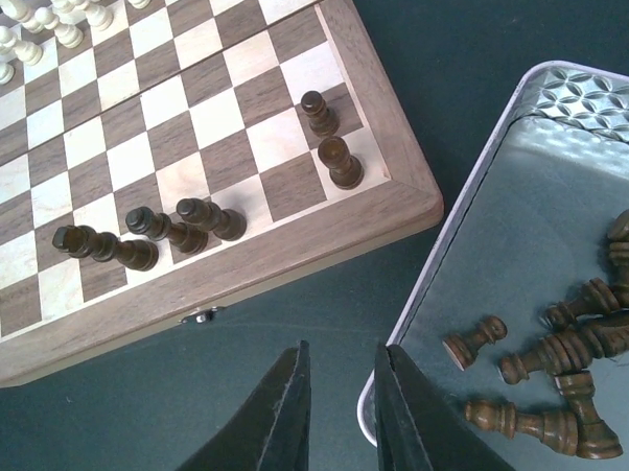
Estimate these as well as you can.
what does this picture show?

a robot gripper over a dark surface with a partly set up chessboard and a tray of loose brown chess pieces.

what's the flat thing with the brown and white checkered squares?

it's a wooden chessboard.

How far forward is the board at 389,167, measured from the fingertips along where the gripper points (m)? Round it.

Only counting the approach direction, the board at 389,167 is forward of the fingertip plane by 0.12 m.

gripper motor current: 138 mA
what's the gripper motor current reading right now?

the gripper motor current is 138 mA.

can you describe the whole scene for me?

a wooden chessboard with some dark and pale pieces on it sits on a dark surface. to the right there's a clear-looking tray with more brown chess pieces lying in it. the tips of the black gripper poke in at the bottom.

